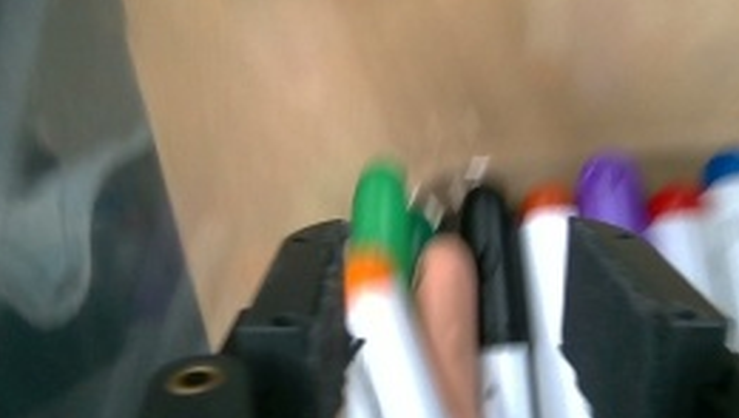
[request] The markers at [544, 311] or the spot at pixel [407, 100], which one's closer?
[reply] markers at [544, 311]
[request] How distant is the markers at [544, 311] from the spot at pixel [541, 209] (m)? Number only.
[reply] 0.027
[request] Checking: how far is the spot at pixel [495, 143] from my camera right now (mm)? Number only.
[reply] 192
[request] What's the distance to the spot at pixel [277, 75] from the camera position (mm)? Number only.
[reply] 225
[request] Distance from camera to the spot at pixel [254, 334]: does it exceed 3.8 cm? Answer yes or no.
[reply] Yes.
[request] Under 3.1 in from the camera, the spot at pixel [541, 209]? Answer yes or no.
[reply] No.
